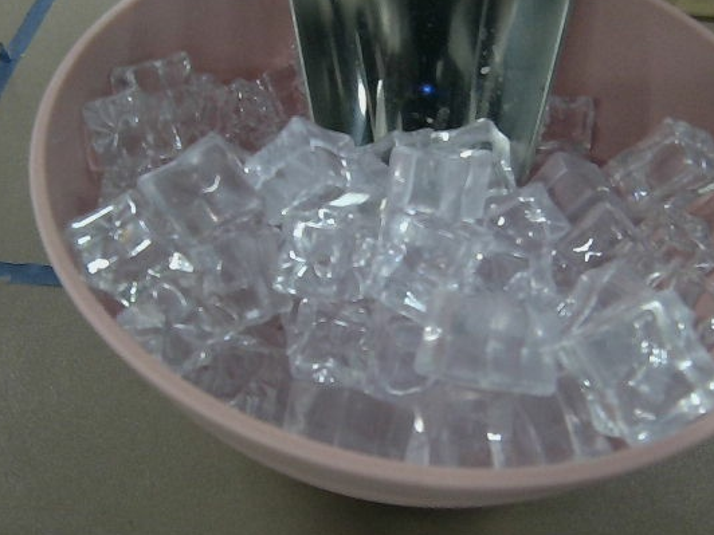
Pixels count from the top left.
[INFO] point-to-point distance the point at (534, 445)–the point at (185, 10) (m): 0.168
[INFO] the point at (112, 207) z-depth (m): 0.166
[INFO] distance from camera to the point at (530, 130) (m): 0.216
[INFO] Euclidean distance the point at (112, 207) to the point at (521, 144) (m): 0.135
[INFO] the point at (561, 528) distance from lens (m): 0.202
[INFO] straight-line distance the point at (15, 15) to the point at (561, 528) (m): 0.365
